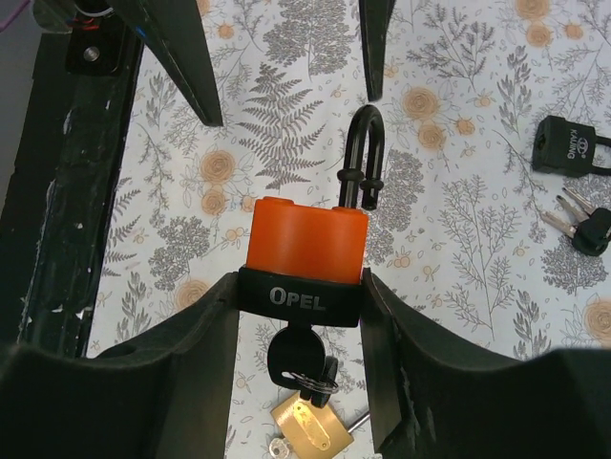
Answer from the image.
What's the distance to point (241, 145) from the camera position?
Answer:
0.423 m
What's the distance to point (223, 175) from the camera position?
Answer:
0.418 m
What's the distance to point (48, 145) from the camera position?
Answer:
0.441 m
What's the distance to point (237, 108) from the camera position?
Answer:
0.433 m
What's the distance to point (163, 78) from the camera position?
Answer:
0.447 m
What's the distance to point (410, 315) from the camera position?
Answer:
0.100 m
